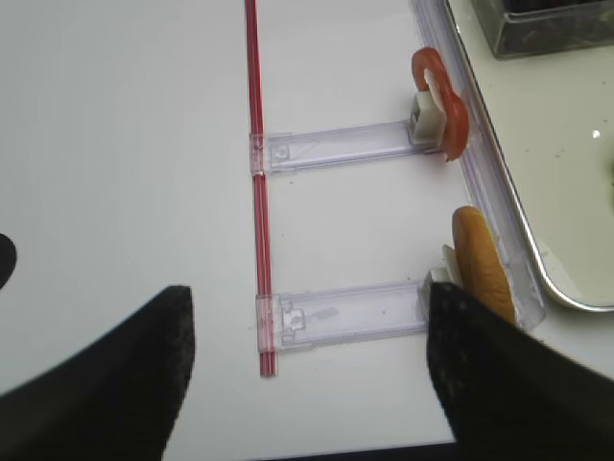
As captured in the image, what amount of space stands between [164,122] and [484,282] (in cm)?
30.5

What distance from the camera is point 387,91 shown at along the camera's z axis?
1.357 ft

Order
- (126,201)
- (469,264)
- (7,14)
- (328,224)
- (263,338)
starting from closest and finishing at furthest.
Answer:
(469,264), (263,338), (328,224), (126,201), (7,14)

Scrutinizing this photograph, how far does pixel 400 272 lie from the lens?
1.098ft

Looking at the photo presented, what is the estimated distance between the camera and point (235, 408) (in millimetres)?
302

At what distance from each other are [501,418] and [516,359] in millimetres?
13

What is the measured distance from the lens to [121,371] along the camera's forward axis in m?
0.082

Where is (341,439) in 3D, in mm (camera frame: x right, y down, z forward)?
(20, 140, 288)

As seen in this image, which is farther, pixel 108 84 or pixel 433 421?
pixel 108 84

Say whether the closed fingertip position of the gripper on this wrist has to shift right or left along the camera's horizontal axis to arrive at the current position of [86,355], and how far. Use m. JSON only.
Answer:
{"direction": "left", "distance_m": 0.040}

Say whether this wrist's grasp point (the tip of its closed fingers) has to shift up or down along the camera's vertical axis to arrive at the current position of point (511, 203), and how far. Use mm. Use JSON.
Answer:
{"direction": "up", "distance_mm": 32}

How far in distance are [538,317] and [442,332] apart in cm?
23.2

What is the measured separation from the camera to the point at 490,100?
0.399 meters

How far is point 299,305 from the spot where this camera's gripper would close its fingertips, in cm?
21.2

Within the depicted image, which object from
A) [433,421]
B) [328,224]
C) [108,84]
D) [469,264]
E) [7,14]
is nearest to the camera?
[469,264]

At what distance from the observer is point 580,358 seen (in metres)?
0.297

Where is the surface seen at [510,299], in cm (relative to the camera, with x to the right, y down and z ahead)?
(9.9, 4.4, 23.1)

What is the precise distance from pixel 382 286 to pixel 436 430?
9.4 cm

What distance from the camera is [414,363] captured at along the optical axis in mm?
305

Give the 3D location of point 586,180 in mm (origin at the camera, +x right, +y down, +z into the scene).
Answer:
(209, -21, 356)

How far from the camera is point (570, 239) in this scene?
0.335m

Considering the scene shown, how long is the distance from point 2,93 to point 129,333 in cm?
46.4

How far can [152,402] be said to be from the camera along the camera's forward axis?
9.6cm

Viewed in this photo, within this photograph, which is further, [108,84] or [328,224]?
[108,84]

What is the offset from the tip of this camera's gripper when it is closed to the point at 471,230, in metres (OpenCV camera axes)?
(0.087, -0.016, 0.132)

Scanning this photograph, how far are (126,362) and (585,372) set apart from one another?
7.7cm
